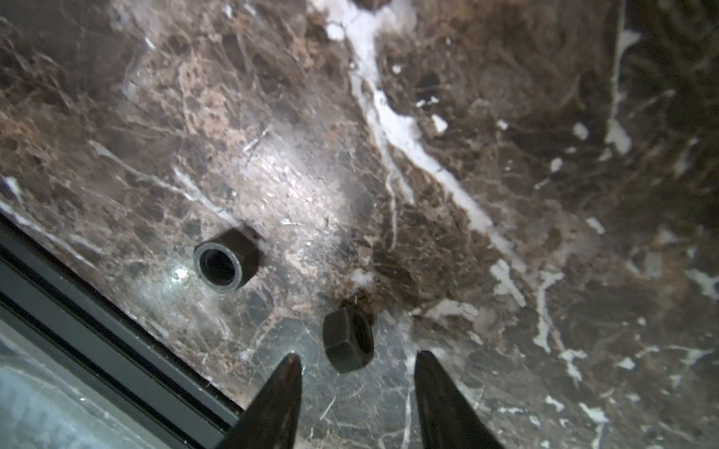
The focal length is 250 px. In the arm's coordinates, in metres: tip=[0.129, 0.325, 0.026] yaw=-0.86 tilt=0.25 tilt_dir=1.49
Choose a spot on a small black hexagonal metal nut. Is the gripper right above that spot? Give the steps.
Small black hexagonal metal nut: at (348, 338)
Spot straight below the gripper: (356, 366)
Offset right in the image ≈ -0.002 m
Offset up in the image ≈ 0.014 m
Image right, in the arm's axes = (cos(yaw), sin(yaw)) = (cos(-0.86), sin(-0.86)) = (0.652, -0.758)
Image up, in the arm's axes = (-sin(yaw), cos(yaw)) = (0.758, 0.652)
Move = offset right · image right + offset up · image up = -0.002 · (0.652, -0.758) + 0.014 · (0.758, 0.652) = (0.009, 0.011) m
Goal = tip + move = (0.129, 0.325) + (0.009, 0.011) = (0.138, 0.336) m
Distance to move = √(0.009² + 0.011²) = 0.014 m
Lined up (within 0.02 m)? 0.014 < 0.02, so yes
